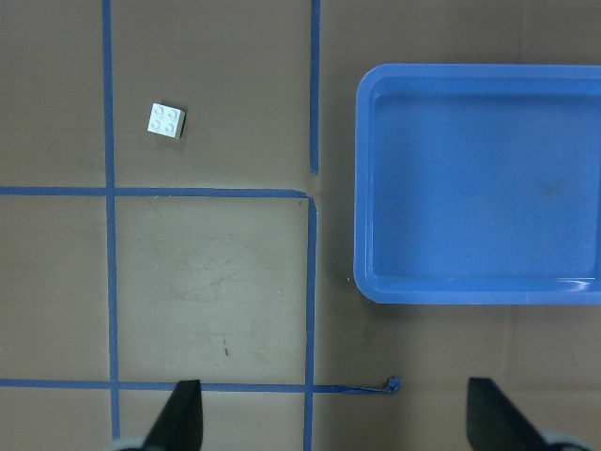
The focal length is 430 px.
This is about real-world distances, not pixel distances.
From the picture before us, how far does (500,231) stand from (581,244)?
0.327 ft

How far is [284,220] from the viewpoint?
52.0cm

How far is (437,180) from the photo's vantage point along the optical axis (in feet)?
1.686

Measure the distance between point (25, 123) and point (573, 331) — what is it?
70.4cm

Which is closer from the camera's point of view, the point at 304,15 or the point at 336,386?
the point at 304,15

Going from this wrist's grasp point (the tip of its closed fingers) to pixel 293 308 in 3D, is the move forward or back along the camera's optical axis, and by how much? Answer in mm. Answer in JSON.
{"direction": "forward", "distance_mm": 368}

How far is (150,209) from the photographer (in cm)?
52.0

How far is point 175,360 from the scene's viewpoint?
0.535m

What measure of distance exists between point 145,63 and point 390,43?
11.23 inches

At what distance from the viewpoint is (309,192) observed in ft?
1.695

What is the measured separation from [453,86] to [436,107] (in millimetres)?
29

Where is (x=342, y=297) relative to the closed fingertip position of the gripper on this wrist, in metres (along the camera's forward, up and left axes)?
(0.367, -0.030, -0.034)

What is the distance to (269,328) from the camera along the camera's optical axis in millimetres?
531

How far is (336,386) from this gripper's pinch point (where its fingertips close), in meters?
0.403

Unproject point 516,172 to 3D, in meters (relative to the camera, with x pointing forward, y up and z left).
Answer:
(0.511, 0.062, -0.250)

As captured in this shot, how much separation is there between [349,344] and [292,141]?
0.837 ft

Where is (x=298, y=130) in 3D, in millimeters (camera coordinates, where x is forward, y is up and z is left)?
(510, 111, 8)

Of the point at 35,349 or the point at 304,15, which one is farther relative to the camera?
the point at 35,349

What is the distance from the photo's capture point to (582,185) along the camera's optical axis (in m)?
0.511

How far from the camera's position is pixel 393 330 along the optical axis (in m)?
0.530

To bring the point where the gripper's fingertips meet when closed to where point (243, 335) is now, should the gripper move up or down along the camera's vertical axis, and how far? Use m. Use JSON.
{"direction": "down", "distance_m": 0.078}

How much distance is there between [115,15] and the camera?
50.1 cm

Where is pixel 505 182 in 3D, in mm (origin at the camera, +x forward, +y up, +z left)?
(512, 50, -237)

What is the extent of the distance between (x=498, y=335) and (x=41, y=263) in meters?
0.562
